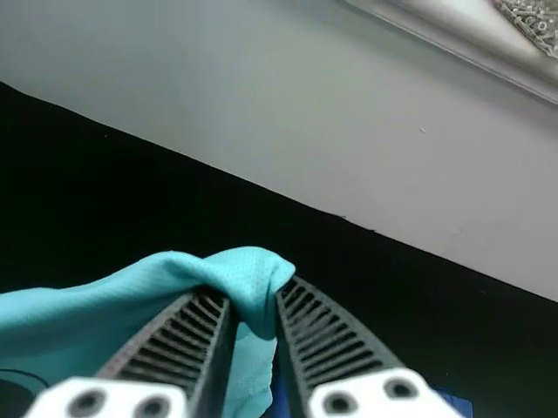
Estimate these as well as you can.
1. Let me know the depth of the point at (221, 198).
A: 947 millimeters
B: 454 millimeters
B
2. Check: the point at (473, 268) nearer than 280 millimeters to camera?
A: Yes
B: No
B
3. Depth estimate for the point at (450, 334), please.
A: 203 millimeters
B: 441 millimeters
B
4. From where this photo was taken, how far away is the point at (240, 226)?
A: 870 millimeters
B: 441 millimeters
B
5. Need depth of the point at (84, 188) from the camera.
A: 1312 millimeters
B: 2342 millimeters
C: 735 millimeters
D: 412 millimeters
D
